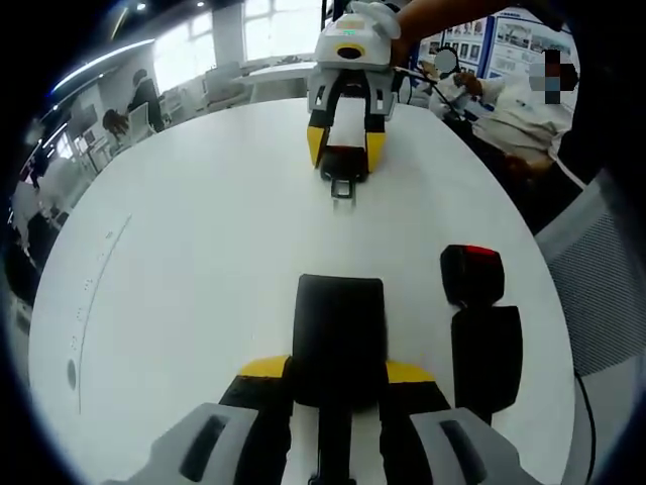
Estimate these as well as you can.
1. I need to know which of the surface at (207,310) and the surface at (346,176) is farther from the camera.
The surface at (346,176) is further away.
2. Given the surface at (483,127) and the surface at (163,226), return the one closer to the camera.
It looks like the surface at (163,226) is nearer.
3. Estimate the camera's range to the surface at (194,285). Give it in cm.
It's 15.1 cm away.
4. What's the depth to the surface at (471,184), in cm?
Roughly 24.7 cm from the viewpoint.
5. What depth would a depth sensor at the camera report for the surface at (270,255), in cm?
That's 17.0 cm.
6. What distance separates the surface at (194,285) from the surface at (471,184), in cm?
Close to 35.5 cm.
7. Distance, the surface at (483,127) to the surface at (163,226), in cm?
roughly 107.9 cm
